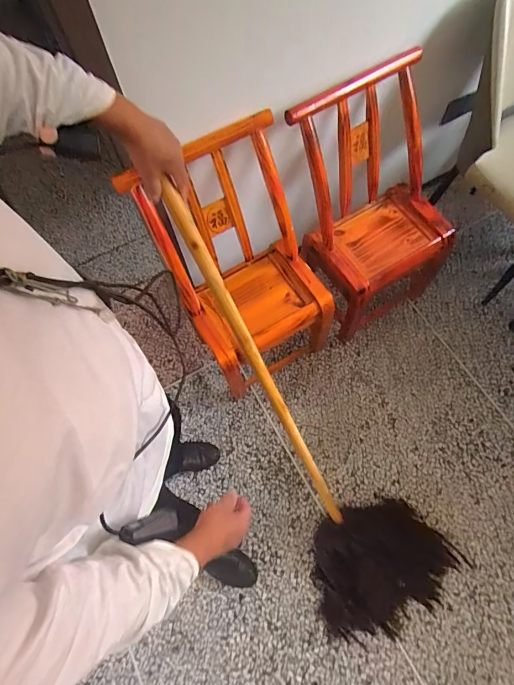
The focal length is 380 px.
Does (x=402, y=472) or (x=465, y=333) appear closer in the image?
(x=402, y=472)

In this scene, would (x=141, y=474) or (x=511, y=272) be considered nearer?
(x=141, y=474)

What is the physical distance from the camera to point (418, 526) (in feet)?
4.472

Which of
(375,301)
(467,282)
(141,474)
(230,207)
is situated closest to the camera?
(141,474)

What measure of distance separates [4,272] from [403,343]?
1.681 m

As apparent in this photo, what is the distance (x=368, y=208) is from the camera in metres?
1.554

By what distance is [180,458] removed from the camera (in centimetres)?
143.7

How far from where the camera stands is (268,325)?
4.191ft

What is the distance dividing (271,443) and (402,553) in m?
0.597

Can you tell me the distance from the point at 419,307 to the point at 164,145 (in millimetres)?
1574

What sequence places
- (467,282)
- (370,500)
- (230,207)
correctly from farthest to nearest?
(467,282), (370,500), (230,207)

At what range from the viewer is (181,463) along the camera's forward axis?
1.437 m

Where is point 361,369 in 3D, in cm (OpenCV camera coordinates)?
(44.4, 11.6, 160.8)

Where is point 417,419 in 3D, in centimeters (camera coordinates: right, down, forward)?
(64.7, 31.2, 153.3)

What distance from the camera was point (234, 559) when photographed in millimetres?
1283

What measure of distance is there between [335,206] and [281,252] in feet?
1.484

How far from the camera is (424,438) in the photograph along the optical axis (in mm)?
1494

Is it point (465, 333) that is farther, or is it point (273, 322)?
point (465, 333)

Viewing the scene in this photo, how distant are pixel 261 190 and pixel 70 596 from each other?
1.175 meters

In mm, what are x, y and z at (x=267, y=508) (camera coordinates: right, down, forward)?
(40, 610, 1393)

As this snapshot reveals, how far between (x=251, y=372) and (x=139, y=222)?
1.553m

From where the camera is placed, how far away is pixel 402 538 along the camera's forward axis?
4.467 feet

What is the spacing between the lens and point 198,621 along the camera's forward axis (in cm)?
129.3
